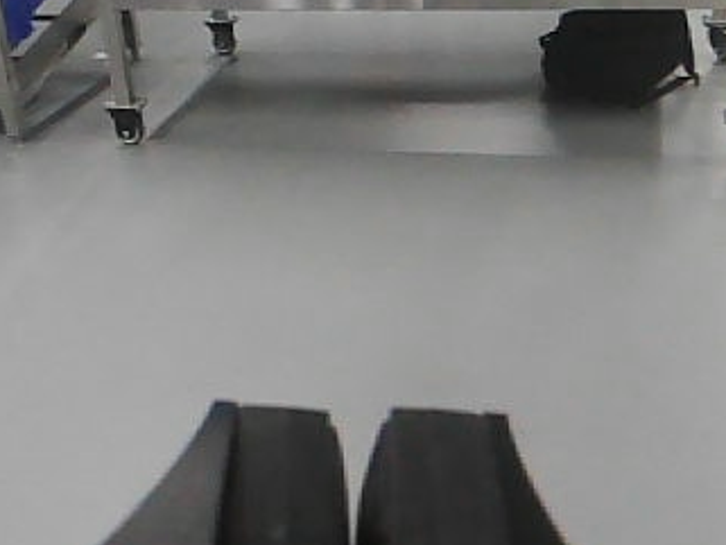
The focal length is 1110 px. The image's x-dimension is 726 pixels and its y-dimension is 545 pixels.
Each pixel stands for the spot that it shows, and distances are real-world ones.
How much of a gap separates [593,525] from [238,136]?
1.50 metres

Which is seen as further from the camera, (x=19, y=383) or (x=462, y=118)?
(x=462, y=118)

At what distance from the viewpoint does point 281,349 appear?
1.81 meters

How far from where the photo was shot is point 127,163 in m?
2.53

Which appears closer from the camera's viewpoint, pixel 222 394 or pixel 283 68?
pixel 222 394

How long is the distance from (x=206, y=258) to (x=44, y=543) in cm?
76.8

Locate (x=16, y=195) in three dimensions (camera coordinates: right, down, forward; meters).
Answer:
(-0.755, -0.168, 2.409)

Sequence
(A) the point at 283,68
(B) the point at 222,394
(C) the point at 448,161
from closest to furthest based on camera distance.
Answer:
(B) the point at 222,394 < (C) the point at 448,161 < (A) the point at 283,68

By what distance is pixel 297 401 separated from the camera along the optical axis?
1.69 meters

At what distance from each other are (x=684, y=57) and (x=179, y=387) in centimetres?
161.1

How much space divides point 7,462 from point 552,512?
30.00 inches

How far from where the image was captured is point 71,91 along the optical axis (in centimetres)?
298.0

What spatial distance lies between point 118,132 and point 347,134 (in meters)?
0.55

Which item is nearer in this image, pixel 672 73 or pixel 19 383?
pixel 19 383

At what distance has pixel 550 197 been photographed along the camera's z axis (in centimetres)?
226.2

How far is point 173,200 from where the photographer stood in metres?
2.35

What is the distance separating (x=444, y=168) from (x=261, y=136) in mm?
480

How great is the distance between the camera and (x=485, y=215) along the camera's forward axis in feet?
7.24

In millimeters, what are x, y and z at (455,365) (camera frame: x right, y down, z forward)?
(142, 144, 1748)

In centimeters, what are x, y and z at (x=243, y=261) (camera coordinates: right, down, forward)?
(-22.8, -2.2, 209.3)

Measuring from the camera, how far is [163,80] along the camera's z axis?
9.913 ft

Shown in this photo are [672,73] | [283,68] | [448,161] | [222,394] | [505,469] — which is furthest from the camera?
[283,68]

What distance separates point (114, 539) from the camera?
3.70 inches
